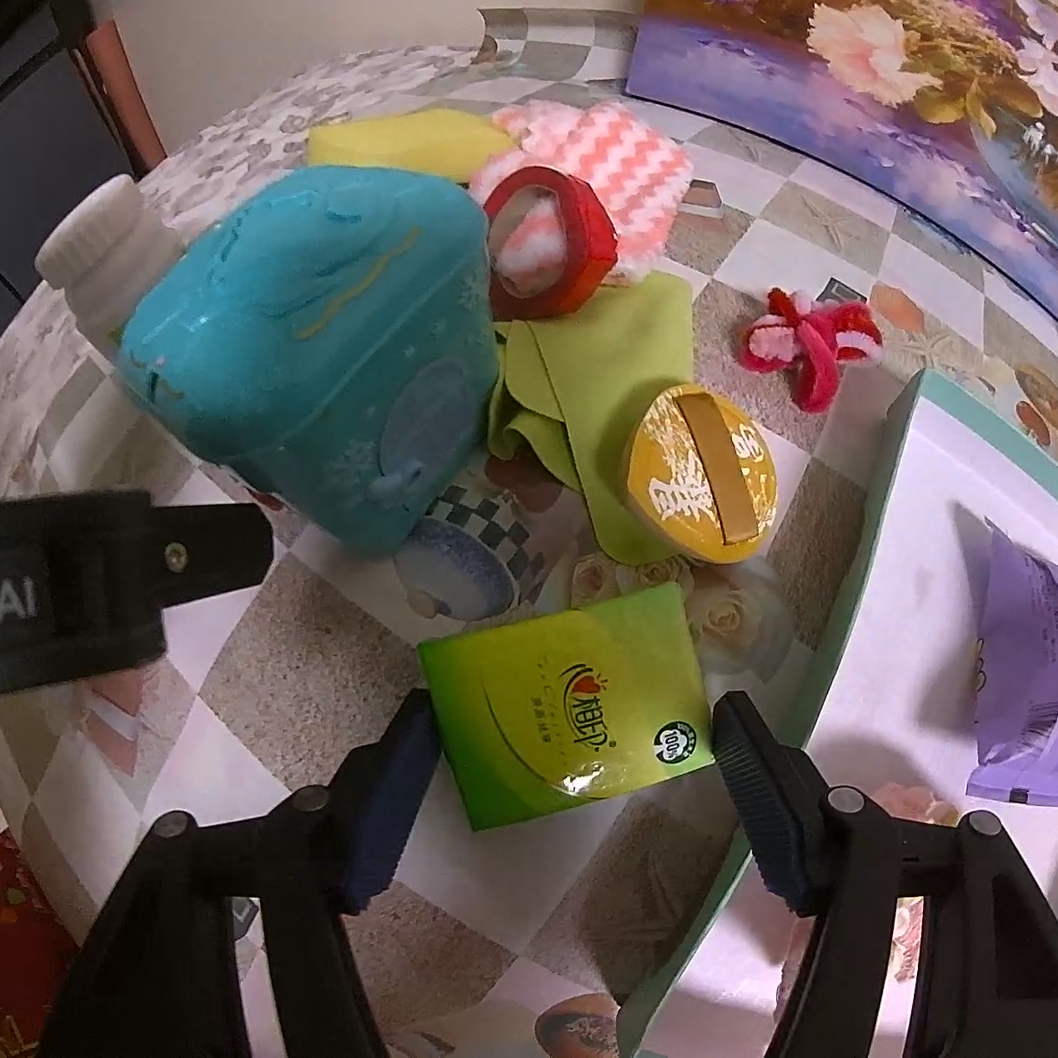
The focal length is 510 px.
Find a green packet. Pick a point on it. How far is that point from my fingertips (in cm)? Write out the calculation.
Where the fingertips would meet: at (576, 700), depth ~ 12.9 cm
Green packet: at (564, 709), depth ~ 11.0 cm
Ahead = object depth - fingertip depth = 11.0 - 12.9 = -1.9 cm
Right of the fingertips ~ -0.3 cm
Down from the fingertips ~ -0.3 cm
Straight-line distance = sqrt(ahead**2 + right**2 + down**2) = sqrt((-1.9)**2 + (-0.3)**2 + (-0.3)**2) = 1.9 cm
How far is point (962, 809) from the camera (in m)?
0.118
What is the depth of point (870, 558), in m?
0.115
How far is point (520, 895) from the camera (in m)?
0.121
